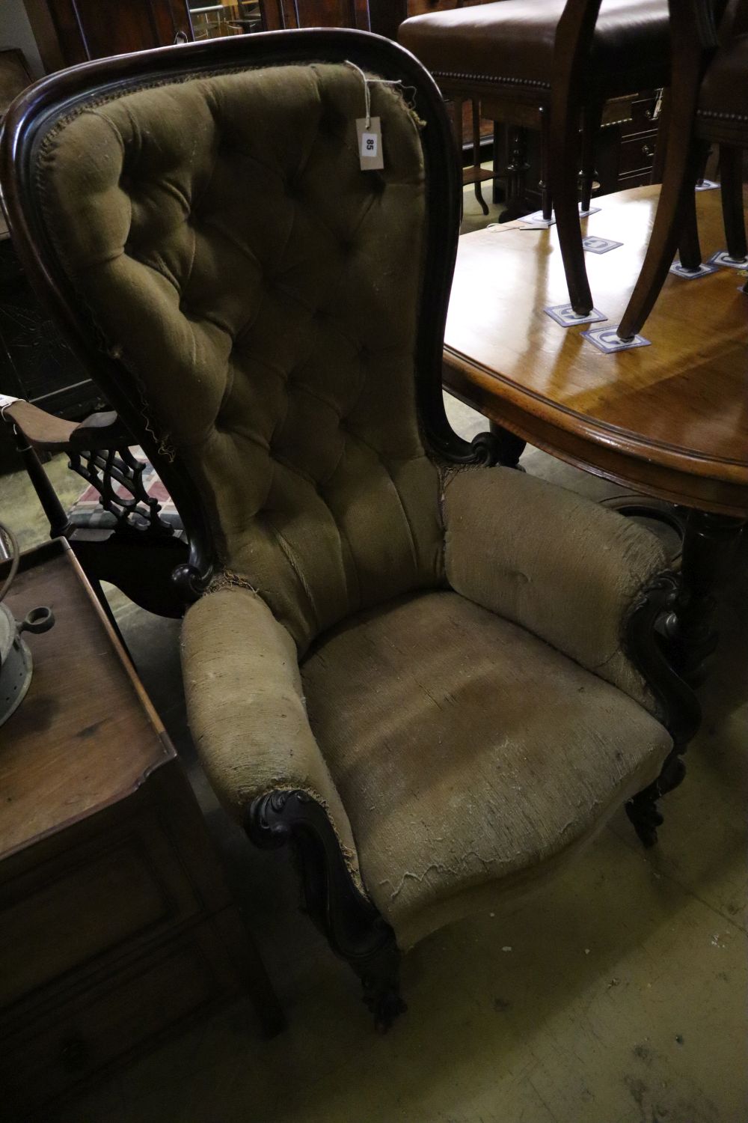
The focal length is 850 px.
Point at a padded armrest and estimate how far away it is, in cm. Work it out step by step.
Position in the image: (253, 709)
Edge pixels: (204, 597), (359, 886)
Size in pixels = √((359 - 204)² + (886 - 597)²) = 328 px
Actual size ≈ 38.0 cm
Depth = focal length · actual size / size in pixels = 850 · 38.0 / 328 = 98.5 cm
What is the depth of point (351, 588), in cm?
128.2
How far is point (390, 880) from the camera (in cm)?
96.7
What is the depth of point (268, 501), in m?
1.21
